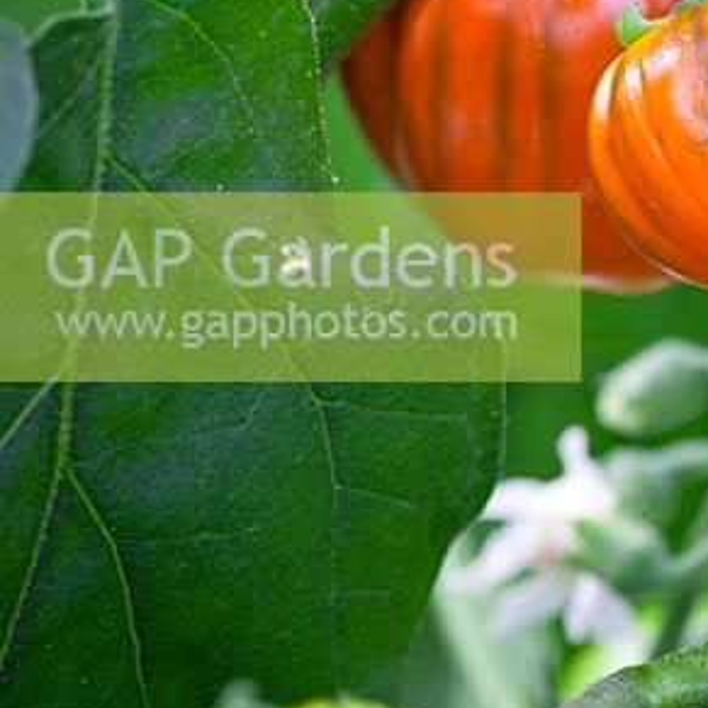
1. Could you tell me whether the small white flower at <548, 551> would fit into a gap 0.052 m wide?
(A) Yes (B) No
A
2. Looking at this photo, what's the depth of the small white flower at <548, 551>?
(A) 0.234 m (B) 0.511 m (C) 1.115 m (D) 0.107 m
B
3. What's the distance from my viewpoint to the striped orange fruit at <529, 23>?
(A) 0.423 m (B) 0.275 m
A
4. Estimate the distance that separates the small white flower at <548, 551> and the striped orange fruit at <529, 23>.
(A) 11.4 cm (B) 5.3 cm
A
